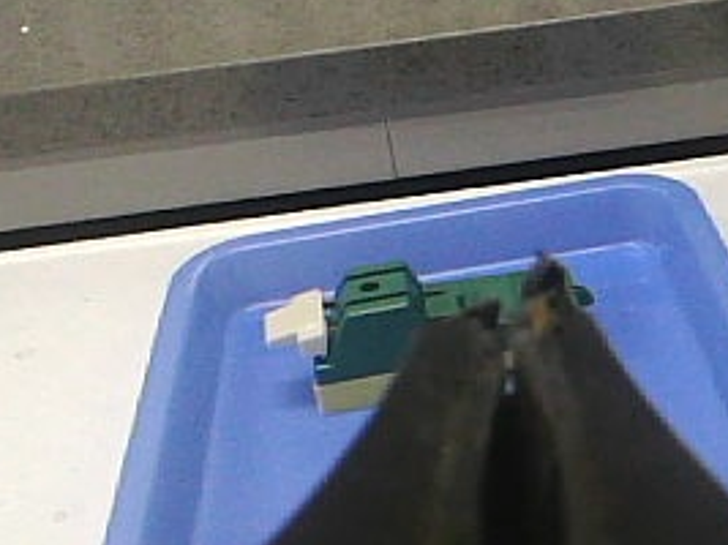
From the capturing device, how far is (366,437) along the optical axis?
9.9cm

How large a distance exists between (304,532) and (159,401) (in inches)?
19.78

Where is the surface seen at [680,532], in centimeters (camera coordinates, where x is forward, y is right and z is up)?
(8.3, 1.9, -1.6)

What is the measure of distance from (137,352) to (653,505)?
1.989 feet

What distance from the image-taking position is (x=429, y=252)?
682 mm

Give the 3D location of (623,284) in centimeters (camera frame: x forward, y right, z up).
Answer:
(64.1, 12.4, -0.7)

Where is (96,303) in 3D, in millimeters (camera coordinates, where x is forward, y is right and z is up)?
(727, -138, -15)

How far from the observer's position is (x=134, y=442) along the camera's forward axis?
1.829 feet

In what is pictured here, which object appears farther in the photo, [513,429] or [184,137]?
[184,137]

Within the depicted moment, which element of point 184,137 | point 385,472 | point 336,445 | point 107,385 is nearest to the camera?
point 385,472

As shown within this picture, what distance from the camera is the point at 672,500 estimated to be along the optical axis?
87 millimetres

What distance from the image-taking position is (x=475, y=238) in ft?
2.23

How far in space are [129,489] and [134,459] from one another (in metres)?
0.02

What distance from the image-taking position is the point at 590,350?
0.11 metres

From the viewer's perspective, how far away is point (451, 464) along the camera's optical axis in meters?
0.10

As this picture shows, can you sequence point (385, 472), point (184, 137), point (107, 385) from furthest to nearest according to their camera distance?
point (184, 137), point (107, 385), point (385, 472)

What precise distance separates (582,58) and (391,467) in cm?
65.1

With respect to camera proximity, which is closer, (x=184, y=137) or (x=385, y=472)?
(x=385, y=472)

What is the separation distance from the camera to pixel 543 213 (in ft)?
2.21

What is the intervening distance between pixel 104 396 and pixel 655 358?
255mm

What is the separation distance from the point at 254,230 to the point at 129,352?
117mm

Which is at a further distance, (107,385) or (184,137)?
(184,137)

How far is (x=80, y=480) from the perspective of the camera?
60.0 centimetres
